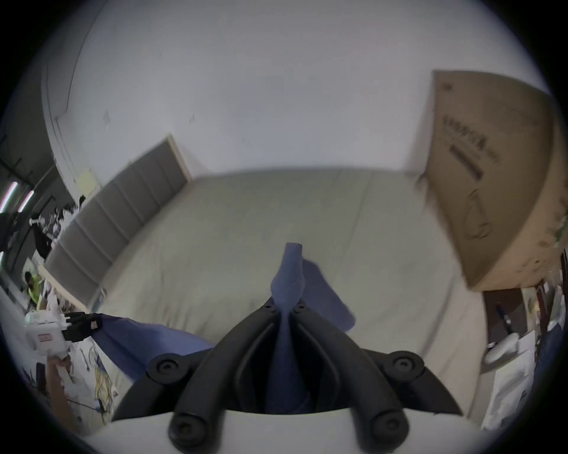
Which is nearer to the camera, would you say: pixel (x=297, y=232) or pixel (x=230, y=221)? Pixel (x=297, y=232).
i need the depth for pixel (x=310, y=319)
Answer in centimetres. 7.8cm.
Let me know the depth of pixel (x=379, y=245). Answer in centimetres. 42.2cm.
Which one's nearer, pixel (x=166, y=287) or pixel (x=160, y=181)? Pixel (x=166, y=287).
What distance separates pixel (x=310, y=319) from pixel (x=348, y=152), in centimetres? 80.3cm.
